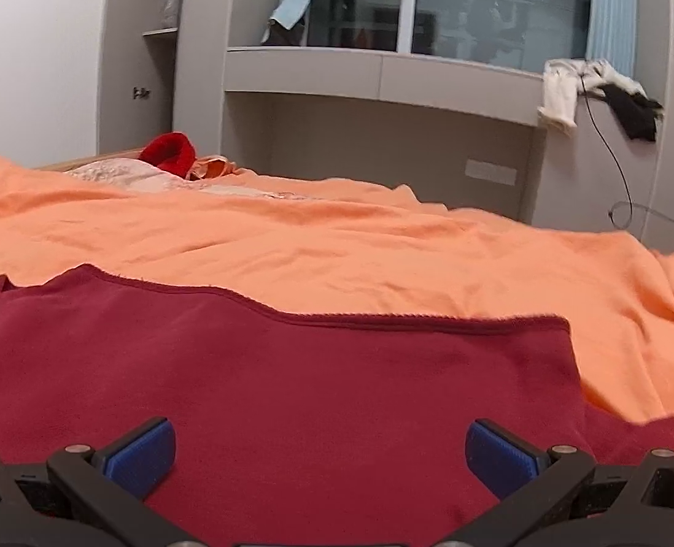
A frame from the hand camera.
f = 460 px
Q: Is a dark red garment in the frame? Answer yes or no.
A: yes
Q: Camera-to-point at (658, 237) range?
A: ~1.45 m
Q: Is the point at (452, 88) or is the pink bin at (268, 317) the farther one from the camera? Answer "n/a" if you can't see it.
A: n/a
